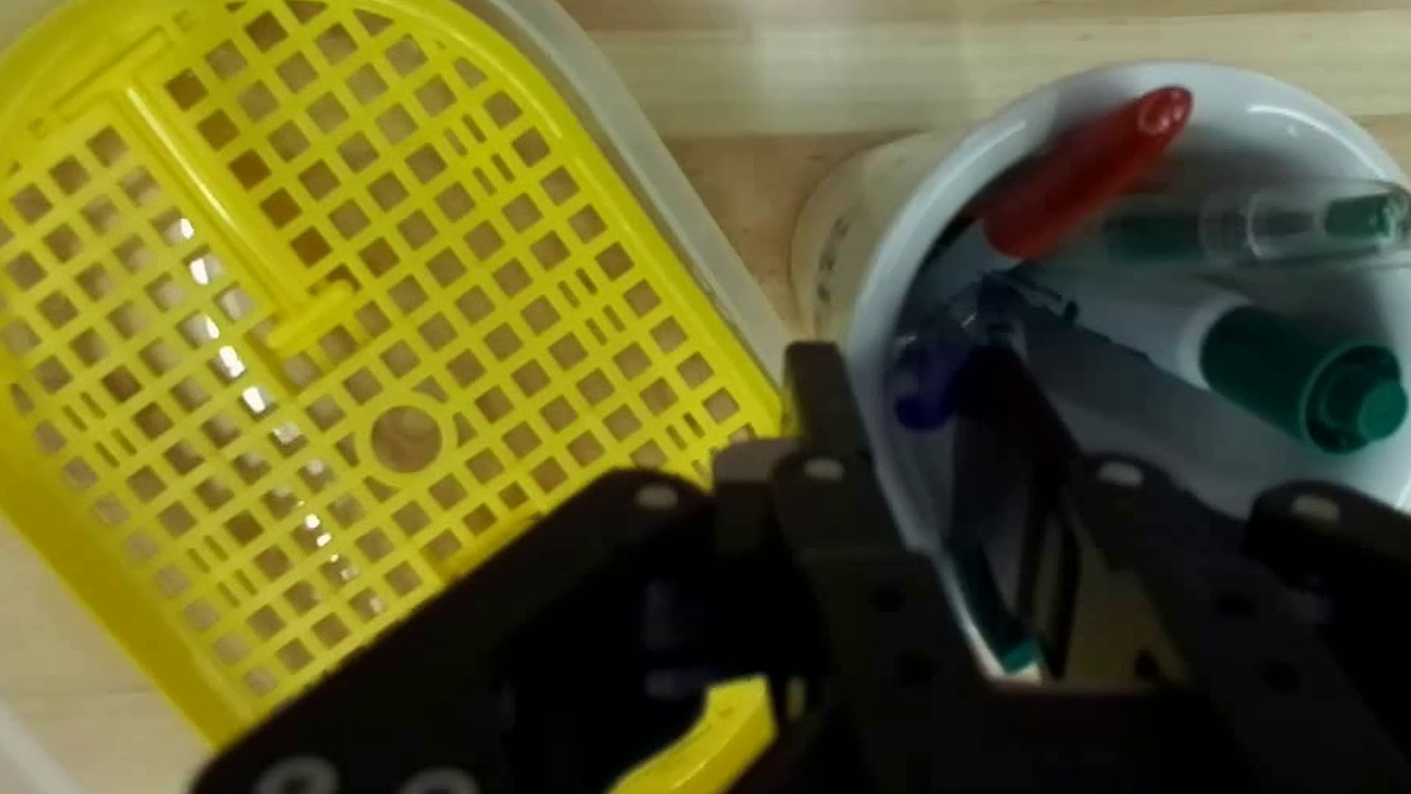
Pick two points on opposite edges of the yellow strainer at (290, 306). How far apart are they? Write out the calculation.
Physical span ≈ 15.7 cm
Edges: (7, 512), (566, 107)
Span in pixels = √((566 - 7)² + (512 - 107)²) = 690 px
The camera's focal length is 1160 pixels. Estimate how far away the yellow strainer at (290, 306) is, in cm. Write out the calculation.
Distance = focal length · physical span / span in pixels = 1160 · 15.7 / 690 = 26.4 cm
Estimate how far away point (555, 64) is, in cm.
27.9
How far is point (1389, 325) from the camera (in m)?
0.17
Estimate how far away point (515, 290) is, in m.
0.27
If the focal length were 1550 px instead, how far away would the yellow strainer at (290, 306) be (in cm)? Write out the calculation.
Distance = focal length · physical span / span in pixels = 1550 · 15.7 / 690 = 35.3 cm
